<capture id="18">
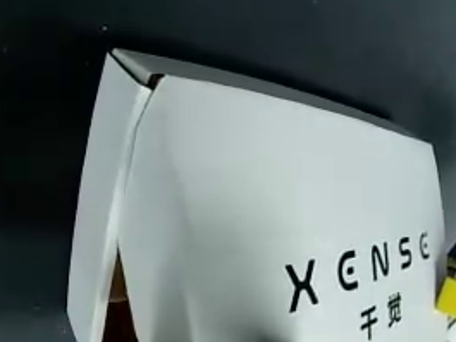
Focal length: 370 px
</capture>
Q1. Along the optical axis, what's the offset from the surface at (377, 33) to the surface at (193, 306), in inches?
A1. -3.5in

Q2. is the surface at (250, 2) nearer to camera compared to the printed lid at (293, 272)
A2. no

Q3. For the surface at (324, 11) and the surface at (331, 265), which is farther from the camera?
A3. the surface at (324, 11)

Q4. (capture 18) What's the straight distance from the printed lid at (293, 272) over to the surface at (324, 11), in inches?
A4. 4.9in

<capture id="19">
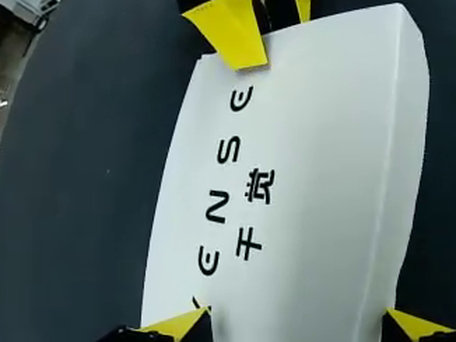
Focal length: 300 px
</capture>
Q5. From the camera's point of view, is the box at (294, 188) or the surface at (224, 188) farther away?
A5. the surface at (224, 188)

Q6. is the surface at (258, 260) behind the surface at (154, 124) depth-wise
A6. no

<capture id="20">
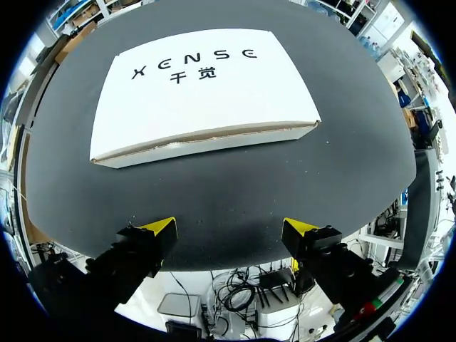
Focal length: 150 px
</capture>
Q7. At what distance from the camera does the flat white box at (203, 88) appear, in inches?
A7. 3.9in

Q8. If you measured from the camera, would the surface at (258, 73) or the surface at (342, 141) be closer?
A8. the surface at (258, 73)

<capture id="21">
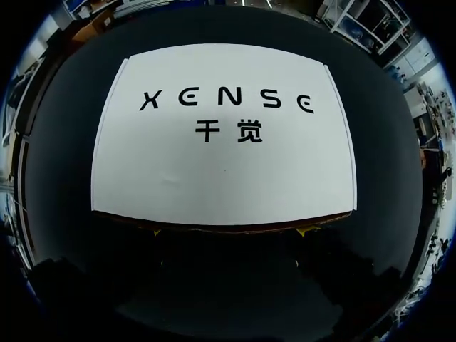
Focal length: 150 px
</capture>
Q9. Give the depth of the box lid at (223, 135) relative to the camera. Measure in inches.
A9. 3.0in

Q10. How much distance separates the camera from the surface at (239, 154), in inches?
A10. 2.9in

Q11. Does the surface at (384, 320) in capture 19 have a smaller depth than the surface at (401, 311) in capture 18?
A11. yes

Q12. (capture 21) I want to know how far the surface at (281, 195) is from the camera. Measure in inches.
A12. 2.8in

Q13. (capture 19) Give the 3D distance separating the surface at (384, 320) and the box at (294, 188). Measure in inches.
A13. 2.4in

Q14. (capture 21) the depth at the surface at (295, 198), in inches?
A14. 2.9in

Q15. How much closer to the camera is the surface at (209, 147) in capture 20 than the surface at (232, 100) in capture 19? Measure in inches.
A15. 1.1in

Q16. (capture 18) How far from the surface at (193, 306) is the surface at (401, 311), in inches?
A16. 5.5in

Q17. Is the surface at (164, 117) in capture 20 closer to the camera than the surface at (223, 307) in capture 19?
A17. yes

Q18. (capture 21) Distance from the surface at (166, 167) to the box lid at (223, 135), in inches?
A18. 1.3in

